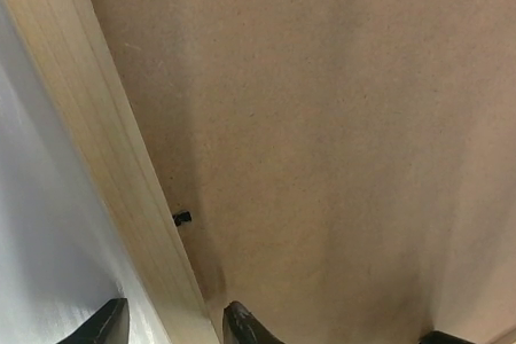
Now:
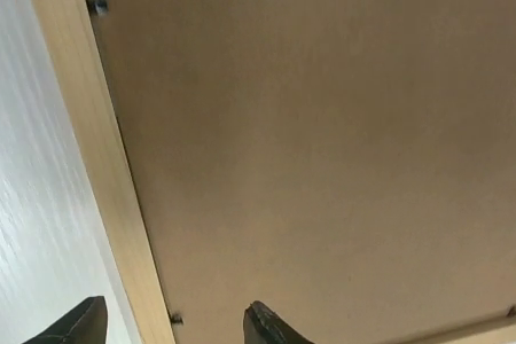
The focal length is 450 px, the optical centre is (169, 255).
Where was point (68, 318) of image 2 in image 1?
on the gripper
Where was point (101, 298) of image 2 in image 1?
on the gripper
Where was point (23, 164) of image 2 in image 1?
out of view
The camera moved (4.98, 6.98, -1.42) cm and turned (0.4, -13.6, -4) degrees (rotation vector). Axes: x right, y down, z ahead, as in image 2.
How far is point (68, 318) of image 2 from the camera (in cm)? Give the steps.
In image 1: it moves with the camera, so can't triangulate
Depth by eye ≈ 12.5 cm
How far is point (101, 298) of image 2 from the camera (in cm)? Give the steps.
In image 1: it moves with the camera, so can't triangulate
Depth by eye ≈ 15.2 cm
